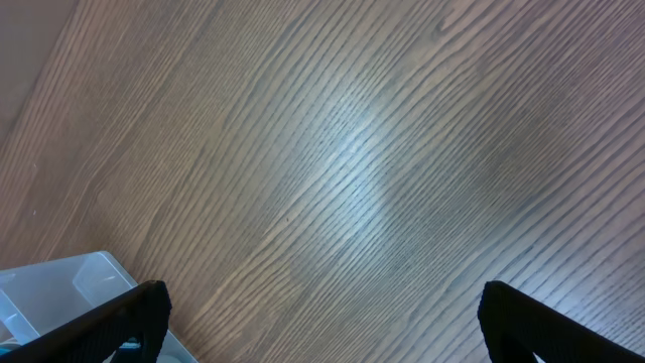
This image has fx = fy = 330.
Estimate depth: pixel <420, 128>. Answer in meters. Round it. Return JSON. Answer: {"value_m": 0.31}
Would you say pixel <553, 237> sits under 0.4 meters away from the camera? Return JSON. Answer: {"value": true}
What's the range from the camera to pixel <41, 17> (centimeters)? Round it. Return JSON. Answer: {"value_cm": 43}
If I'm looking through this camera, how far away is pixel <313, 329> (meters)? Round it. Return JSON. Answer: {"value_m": 0.36}
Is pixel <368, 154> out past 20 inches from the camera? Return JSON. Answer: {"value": false}
